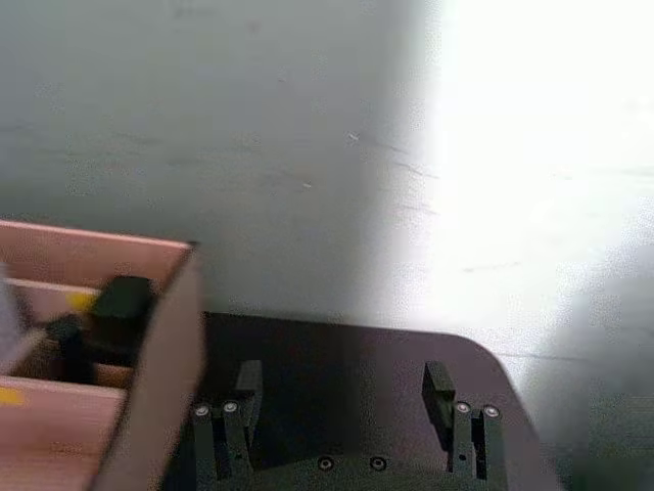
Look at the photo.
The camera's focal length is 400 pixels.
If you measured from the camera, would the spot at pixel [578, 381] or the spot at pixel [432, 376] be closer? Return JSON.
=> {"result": "spot at pixel [432, 376]"}
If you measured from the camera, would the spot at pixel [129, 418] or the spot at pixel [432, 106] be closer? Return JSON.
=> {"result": "spot at pixel [129, 418]"}
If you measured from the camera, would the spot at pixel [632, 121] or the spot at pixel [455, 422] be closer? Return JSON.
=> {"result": "spot at pixel [455, 422]"}
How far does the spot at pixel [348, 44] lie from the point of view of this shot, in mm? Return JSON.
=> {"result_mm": 319}
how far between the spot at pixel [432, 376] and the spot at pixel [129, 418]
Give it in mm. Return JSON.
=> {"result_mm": 166}
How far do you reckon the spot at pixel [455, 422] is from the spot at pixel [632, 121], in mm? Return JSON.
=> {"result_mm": 361}
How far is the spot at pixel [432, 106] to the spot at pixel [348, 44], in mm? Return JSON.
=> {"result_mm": 88}
